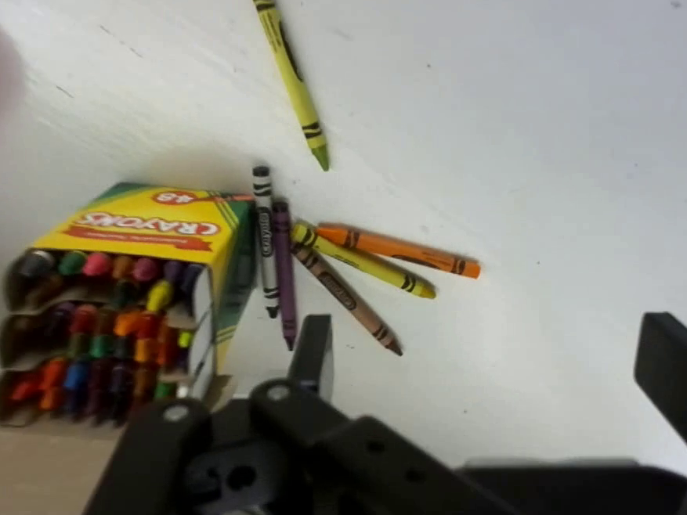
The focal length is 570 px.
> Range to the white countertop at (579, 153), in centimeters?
About 28.2 cm.
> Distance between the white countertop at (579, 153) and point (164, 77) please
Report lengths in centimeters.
Somewhere around 20.6 cm.
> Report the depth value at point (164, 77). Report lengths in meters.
The camera is 0.282 m from point (164, 77).
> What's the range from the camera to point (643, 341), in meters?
The camera is 0.153 m from point (643, 341).
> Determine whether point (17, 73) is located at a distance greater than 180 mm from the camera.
yes
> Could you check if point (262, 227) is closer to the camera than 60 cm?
yes
